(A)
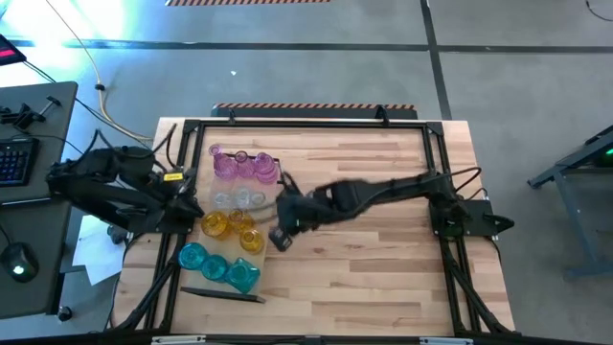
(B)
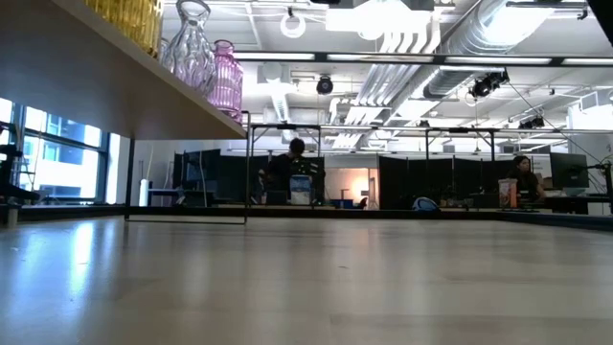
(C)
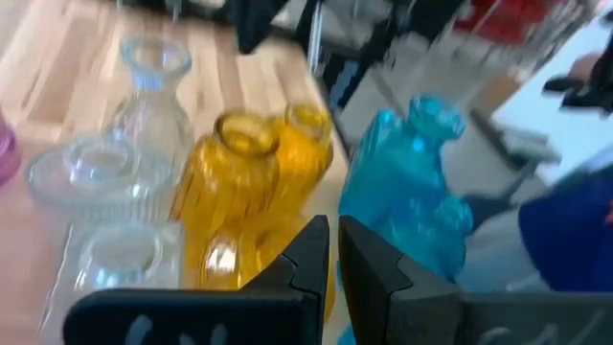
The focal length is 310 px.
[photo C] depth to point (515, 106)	322 cm
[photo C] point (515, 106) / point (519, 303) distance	391 cm
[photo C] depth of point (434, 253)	20 cm
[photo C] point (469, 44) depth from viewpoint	431 cm
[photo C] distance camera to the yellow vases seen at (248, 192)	18 cm
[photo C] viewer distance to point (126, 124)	18 cm
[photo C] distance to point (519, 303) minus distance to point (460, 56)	-440 cm
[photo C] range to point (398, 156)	24 cm
